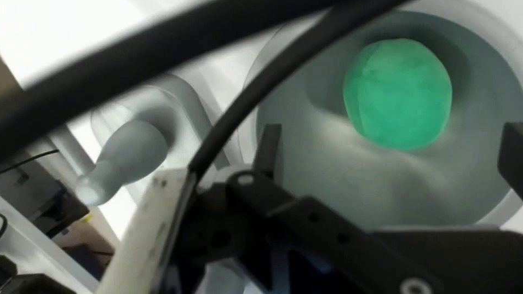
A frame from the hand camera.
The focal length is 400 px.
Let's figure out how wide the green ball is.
Approximately 0.058 meters.

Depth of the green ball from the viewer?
It's 0.211 meters away.

